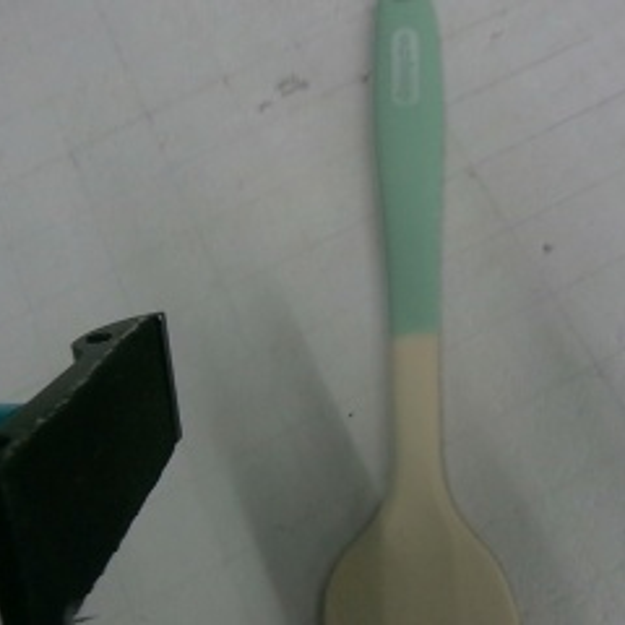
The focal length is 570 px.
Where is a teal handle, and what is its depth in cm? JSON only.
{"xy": [407, 35], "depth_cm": 15.5}
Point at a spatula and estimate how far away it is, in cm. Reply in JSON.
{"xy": [417, 571], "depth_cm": 12.0}
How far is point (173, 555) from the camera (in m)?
0.125
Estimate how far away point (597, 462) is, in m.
0.124
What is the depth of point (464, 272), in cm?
13.7
